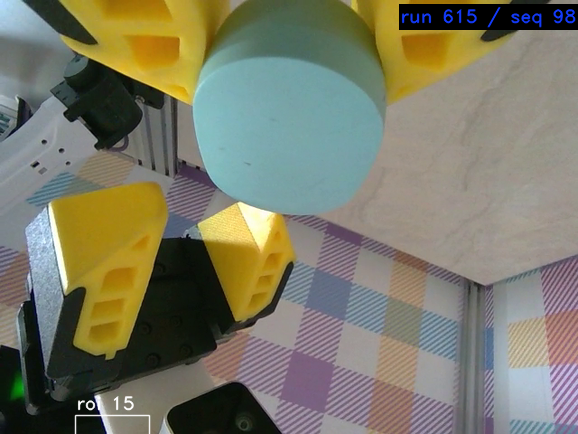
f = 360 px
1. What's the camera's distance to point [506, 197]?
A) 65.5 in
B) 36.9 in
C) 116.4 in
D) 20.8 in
D
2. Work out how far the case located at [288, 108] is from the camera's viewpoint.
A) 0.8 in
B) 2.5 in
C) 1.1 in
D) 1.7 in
B
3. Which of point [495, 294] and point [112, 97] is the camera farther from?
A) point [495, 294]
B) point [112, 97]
A
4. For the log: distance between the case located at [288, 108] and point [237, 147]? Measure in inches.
0.6 in
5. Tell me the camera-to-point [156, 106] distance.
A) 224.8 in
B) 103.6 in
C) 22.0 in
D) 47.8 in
C
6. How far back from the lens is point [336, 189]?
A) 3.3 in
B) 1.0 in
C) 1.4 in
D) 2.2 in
A
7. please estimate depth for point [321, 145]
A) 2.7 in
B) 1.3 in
A
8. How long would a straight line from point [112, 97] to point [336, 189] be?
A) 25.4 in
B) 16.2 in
B
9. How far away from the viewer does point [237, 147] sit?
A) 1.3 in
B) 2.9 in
B
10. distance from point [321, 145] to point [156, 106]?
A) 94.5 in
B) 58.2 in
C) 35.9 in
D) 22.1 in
D
